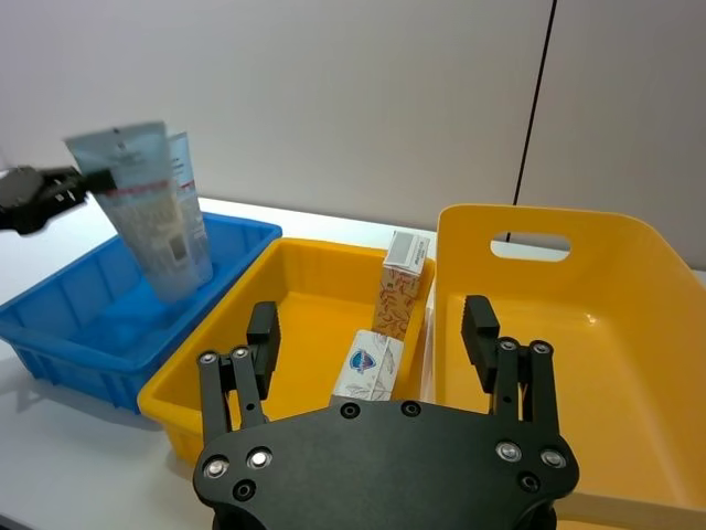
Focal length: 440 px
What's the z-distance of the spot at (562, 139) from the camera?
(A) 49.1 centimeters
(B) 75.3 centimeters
(A) 49.1 centimeters
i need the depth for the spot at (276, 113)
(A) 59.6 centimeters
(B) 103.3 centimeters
(A) 59.6 centimeters
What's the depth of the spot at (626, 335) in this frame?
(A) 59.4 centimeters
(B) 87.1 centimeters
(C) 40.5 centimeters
(C) 40.5 centimeters
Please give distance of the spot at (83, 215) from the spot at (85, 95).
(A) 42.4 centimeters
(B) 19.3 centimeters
(B) 19.3 centimeters
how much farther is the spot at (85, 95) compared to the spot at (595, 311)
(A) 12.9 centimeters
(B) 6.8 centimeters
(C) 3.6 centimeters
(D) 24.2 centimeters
(D) 24.2 centimeters
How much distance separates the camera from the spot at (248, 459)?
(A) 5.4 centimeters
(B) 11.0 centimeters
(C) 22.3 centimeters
(B) 11.0 centimeters
